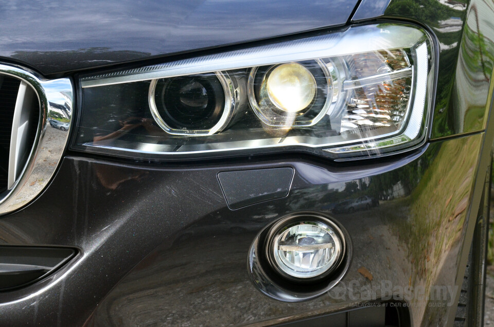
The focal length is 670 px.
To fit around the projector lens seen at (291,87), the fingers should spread 6.5 centimetres.
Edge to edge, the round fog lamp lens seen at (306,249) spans 9.1 centimetres.
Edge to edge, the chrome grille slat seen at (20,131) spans 2.1 centimetres.
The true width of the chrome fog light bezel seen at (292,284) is 13.7 centimetres.
